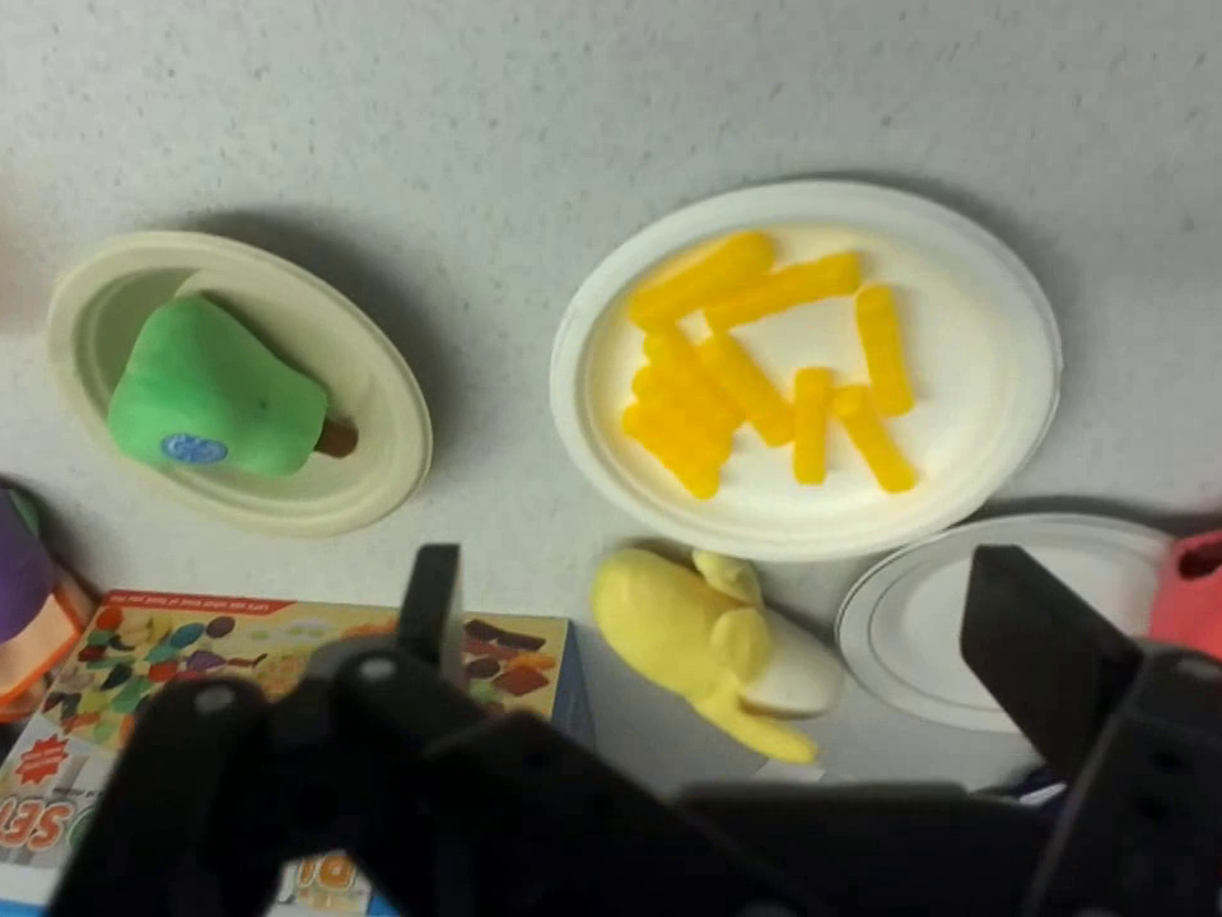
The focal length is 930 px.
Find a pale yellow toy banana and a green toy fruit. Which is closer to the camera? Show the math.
Pale yellow toy banana: pixel (663, 619), depth ≈ 40.7 cm
Green toy fruit: pixel (218, 395), depth ≈ 35.1 cm
Depths: 35.1 < 40.7
Closer: green toy fruit
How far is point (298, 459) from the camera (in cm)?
38.8
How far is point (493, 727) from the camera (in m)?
0.096
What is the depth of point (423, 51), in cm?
29.7
